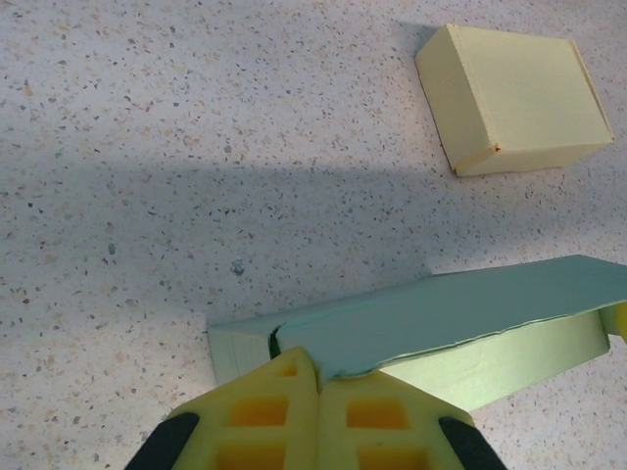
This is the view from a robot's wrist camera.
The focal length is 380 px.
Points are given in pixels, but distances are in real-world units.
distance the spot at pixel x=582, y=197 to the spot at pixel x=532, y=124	12.4 centimetres.
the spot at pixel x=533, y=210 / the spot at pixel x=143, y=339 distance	31.0 centimetres.
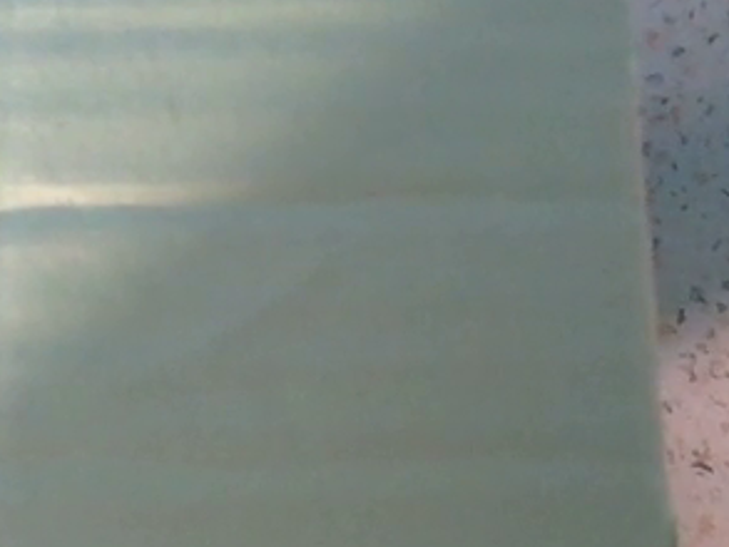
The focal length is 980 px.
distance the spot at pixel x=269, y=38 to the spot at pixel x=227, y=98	0.5 centimetres.
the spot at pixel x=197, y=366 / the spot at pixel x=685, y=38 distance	13.9 centimetres.
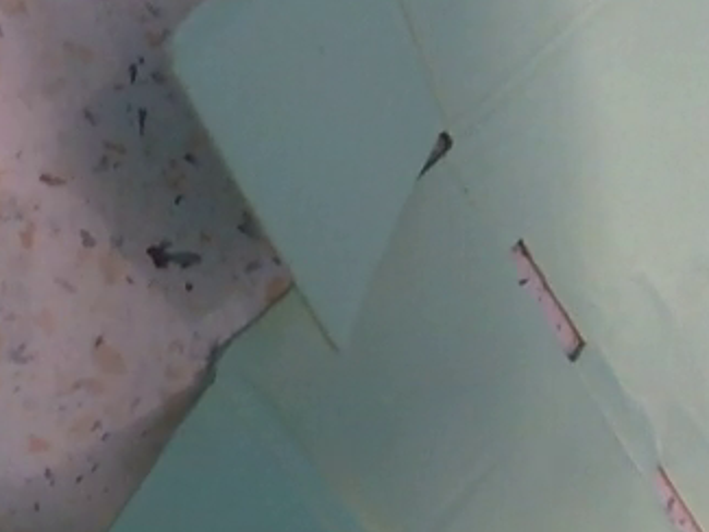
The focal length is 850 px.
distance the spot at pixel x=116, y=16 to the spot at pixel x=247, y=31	2.5 centimetres.
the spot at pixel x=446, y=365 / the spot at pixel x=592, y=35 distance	5.5 centimetres.
